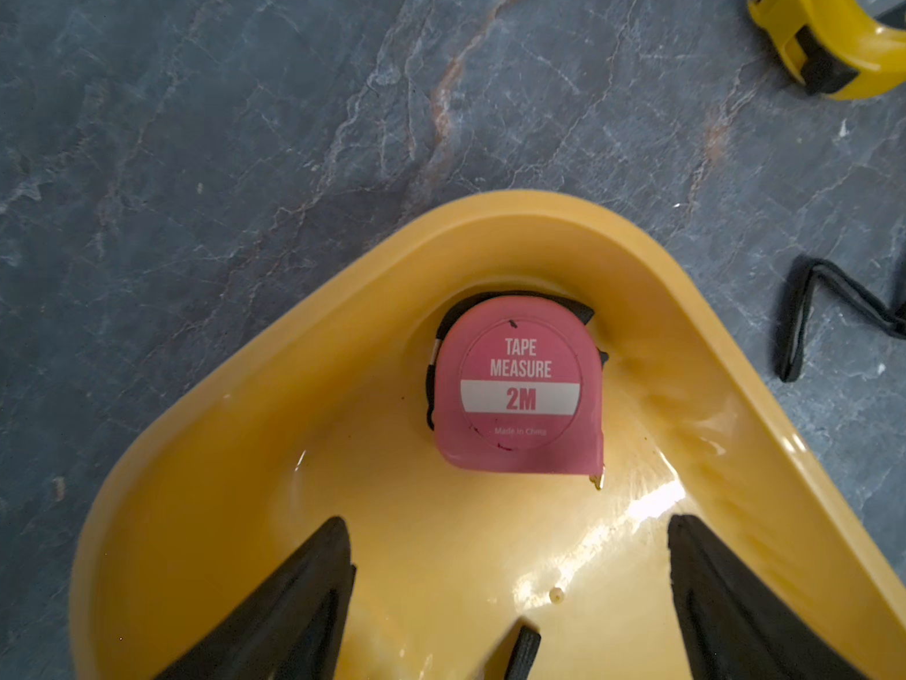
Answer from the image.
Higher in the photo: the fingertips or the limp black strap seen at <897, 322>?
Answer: The limp black strap seen at <897, 322>
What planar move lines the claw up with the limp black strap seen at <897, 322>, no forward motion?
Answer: Right 0.161 m / up 0.016 m
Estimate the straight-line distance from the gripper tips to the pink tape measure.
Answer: 0.051 m
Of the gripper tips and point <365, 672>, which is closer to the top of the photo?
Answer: The gripper tips
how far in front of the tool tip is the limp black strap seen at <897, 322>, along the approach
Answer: 0.079 m
